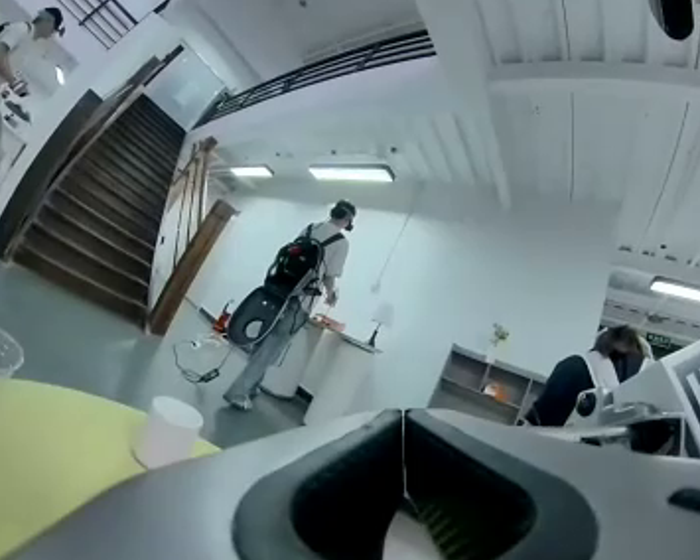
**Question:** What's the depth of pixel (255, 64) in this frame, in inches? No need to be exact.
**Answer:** 229 in

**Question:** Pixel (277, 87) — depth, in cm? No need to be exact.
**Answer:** 398 cm

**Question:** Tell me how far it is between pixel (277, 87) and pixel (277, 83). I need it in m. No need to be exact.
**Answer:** 0.19 m

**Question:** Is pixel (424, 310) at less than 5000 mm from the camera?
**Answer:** yes

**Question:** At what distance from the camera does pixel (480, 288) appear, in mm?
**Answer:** 2235 mm

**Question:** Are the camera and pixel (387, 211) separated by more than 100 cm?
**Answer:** yes

